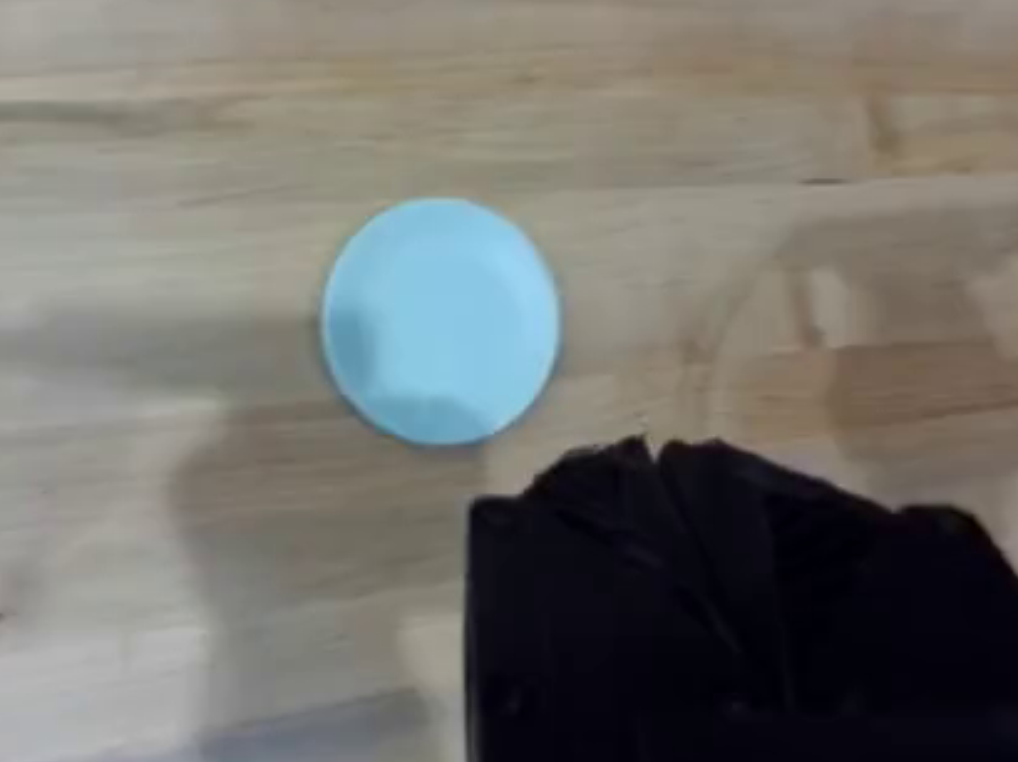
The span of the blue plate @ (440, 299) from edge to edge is 4.5in.
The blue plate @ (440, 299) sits 16.8in from the camera.
